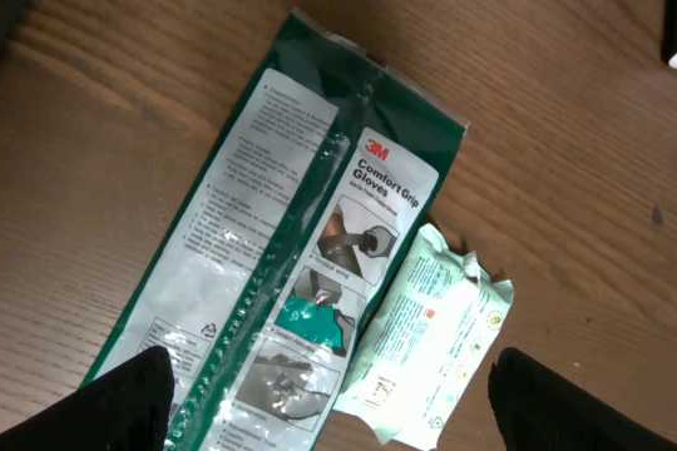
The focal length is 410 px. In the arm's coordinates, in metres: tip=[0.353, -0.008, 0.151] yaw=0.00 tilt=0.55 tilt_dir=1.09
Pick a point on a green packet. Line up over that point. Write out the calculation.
Green packet: at (280, 256)
Where the gripper would land: (258, 289)
Offset right in the image ≈ 0.013 m
Offset up in the image ≈ 0.019 m
Image right, in the arm's axes = (cos(yaw), sin(yaw)) = (cos(0.00), sin(0.00)) = (1.000, 0.000)
Image up, in the arm's axes = (-sin(yaw), cos(yaw)) = (0.000, 1.000)
Move = offset right × image right + offset up × image up = 0.013 × (1.000, 0.000) + 0.019 × (0.000, 1.000) = (0.013, 0.019) m
Goal = tip + move = (0.353, -0.008) + (0.013, 0.019) = (0.366, 0.011) m
Distance to move = √(0.013² + 0.019²) = 0.023 m
Lined up before the move (within 0.02 m)? 0.023 ≥ 0.02, so no
